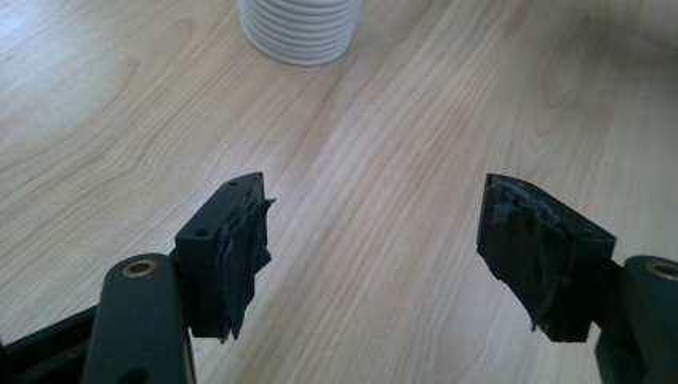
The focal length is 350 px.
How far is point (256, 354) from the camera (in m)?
0.15
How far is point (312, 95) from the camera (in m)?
0.20
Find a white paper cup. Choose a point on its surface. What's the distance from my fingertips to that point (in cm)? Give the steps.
Where the fingertips would meet: at (368, 215), depth ≈ 11.4 cm
White paper cup: at (299, 29), depth ≈ 18.7 cm
Ahead = object depth - fingertip depth = 18.7 - 11.4 = 7.3 cm
Right of the fingertips ≈ -3.1 cm
Down from the fingertips ≈ -9.5 cm
Total distance = √(ahead² + right² + down²) = √(7.3² + (-3.1)² + (-9.5)²) = 12.4 cm
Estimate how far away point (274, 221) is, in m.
0.17
